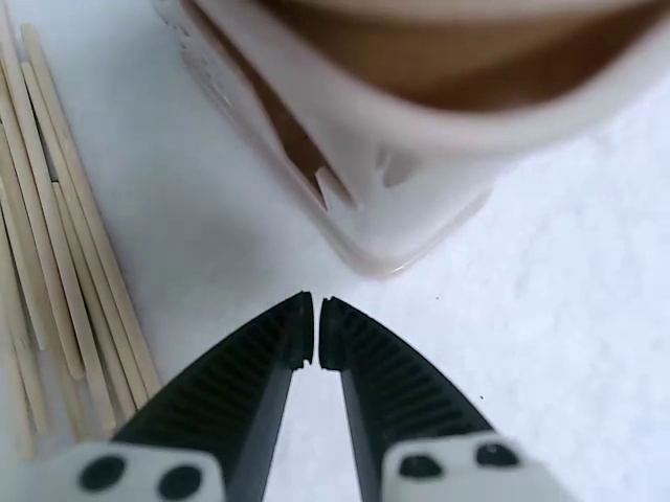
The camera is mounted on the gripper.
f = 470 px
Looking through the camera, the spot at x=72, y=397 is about 19 centimetres away.
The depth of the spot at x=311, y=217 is 19 centimetres.
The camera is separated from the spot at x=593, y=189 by 19 centimetres.
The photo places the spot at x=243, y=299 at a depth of 19 centimetres.
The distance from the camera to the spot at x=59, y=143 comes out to 20 centimetres.
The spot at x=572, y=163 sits 19 centimetres from the camera.
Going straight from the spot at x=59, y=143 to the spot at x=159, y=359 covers 10 centimetres.
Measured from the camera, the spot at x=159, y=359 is 19 centimetres away.
